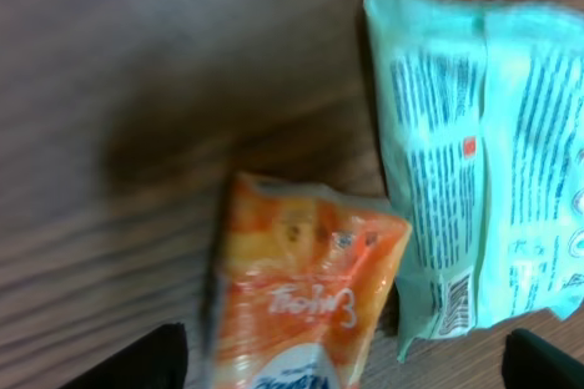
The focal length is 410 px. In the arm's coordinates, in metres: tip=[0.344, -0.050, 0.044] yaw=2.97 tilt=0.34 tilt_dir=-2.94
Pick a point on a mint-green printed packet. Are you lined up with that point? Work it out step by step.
Mint-green printed packet: pixel (489, 163)
Spot straight below the gripper: (318, 288)
Gap right in the image ≈ 0.058 m
Gap up in the image ≈ 0.033 m
Image right, in the arm's axes = (cos(yaw), sin(yaw)) = (cos(2.97), sin(2.97)) = (-0.985, 0.171)
Image up, in the arm's axes = (-sin(yaw), cos(yaw)) = (-0.171, -0.985)
Move = gap right × image right + gap up × image up = 0.058 × (-0.985, 0.171) + 0.033 × (-0.171, -0.985) = (-0.063, -0.023) m
Goal = tip + move = (0.344, -0.050) + (-0.063, -0.023) = (0.281, -0.073) m
Length of the move = √((-0.063)² + (-0.023)²) = 0.067 m
Lined up (within 0.02 m)? 0.067 ≥ 0.02, so no
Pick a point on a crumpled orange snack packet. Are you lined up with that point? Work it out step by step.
Crumpled orange snack packet: pixel (303, 306)
Spot straight below the gripper: (318, 288)
Gap right in the image ≈ -0.004 m
Gap up in the image ≈ -0.006 m
Image right, in the arm's axes = (cos(yaw), sin(yaw)) = (cos(2.97), sin(2.97)) = (-0.985, 0.171)
Image up, in the arm's axes = (-sin(yaw), cos(yaw)) = (-0.171, -0.985)
Move = gap right × image right + gap up × image up = -0.004 × (-0.985, 0.171) + (-0.006) × (-0.171, -0.985) = (0.005, 0.005) m
Goal = tip + move = (0.344, -0.050) + (0.005, 0.005) = (0.349, -0.045) m
Length of the move = √(0.005² + 0.005²) = 0.007 m
Lined up (within 0.02 m)? 0.007 < 0.02, so yes
